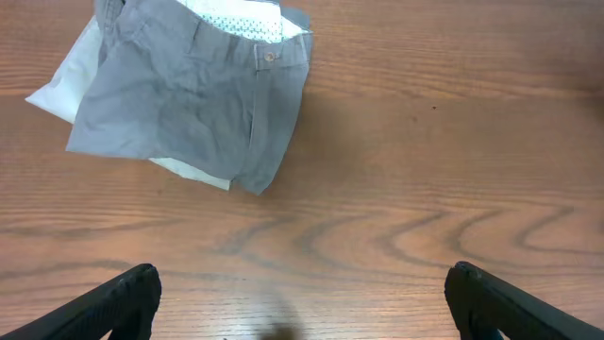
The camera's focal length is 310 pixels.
Input: What's the depth to the point at 243,256? Tell me briefly.
Output: It's roughly 39.6 centimetres from the lens.
Input: Is the point at 270,137 at less than 50 centimetres from the camera? True or false?
Output: True
Input: How far is the point at 482,181 from me, looking through this camera? Tell me briefly.
Output: The point at 482,181 sits about 44.9 centimetres away.
Input: Estimate how far from the lens the point at 241,212 is. Tell me briefly.
Output: Depth: 41.2 centimetres.
Input: Tell me the distance from the viewpoint to the point at 338,316. Tell me briefly.
Output: 38.4 centimetres from the camera.
Input: How far does the camera sit from the point at 260,155? Tell me briefly.
Output: It's roughly 38.6 centimetres from the lens.
Input: Guess how far the point at 133,76 is from the lens. Tell me briefly.
Output: Estimated at 40.1 centimetres.
